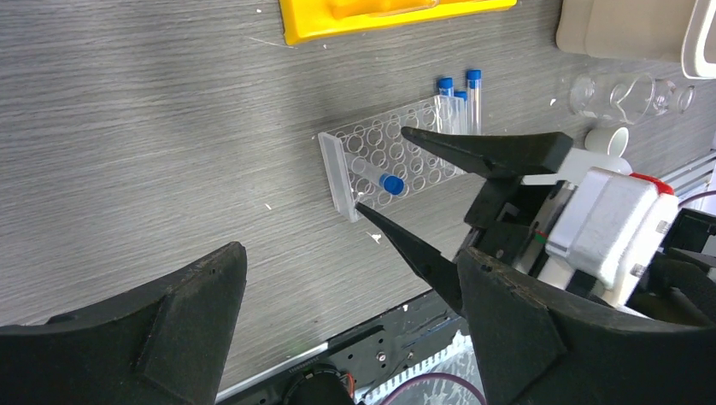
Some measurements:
| measured distance the surface at [519, 332] to the surface at [605, 329] | 3.3 cm |
| measured distance the surface at [272, 386] to the surface at [127, 78] | 30.5 cm |
| measured distance the surface at [79, 294] to the surface at [314, 303] | 19.4 cm |
